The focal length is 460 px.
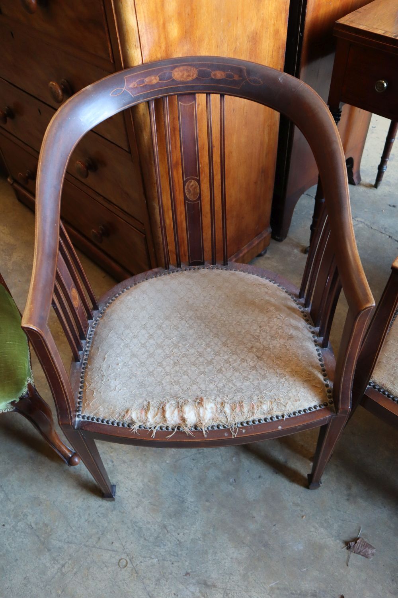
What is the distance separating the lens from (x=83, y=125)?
0.92 m

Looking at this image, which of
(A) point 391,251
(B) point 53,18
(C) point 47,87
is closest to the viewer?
(B) point 53,18

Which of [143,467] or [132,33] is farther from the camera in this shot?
[143,467]

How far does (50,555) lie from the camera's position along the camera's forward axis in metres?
1.15

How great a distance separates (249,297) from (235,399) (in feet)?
0.90

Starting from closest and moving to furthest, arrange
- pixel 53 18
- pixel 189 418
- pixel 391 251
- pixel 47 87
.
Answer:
pixel 189 418
pixel 53 18
pixel 47 87
pixel 391 251

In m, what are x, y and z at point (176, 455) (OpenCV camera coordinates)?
(-0.06, 0.44, 1.32)

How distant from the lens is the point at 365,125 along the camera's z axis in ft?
5.96

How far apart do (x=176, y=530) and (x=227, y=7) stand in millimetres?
1266

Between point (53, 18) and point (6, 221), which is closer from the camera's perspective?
point (53, 18)

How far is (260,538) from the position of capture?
3.79 ft

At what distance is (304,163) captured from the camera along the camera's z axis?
166cm

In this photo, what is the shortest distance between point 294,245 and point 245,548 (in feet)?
3.70

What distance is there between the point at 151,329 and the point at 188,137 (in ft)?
1.45

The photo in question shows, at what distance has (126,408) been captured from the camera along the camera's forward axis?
2.98 feet

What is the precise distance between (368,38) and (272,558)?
4.20ft

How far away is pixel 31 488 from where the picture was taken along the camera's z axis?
127cm

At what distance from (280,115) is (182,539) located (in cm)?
125

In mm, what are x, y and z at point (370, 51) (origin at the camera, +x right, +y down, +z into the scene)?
(424, -611, 1146)

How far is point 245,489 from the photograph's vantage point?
1238 millimetres

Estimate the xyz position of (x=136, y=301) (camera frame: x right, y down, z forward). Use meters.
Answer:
(-0.15, 0.01, 1.09)

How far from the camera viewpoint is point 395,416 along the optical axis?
3.01ft

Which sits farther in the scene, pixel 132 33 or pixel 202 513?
pixel 202 513
